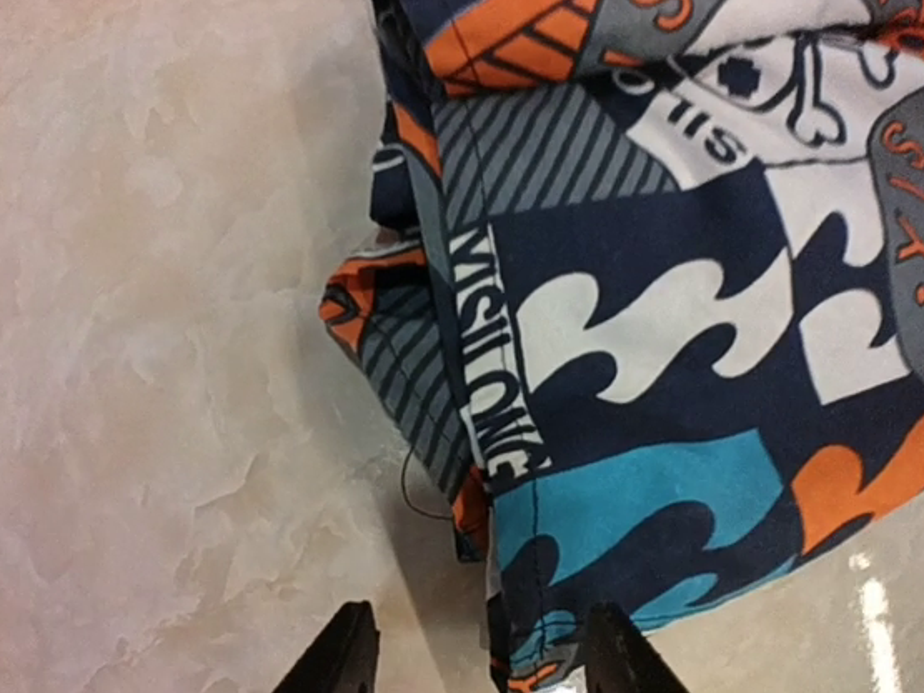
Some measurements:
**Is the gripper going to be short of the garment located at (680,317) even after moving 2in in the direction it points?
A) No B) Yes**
B) Yes

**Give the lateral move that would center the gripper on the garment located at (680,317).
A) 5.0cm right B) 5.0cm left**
A) 5.0cm right

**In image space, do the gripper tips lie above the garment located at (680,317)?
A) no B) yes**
A) no

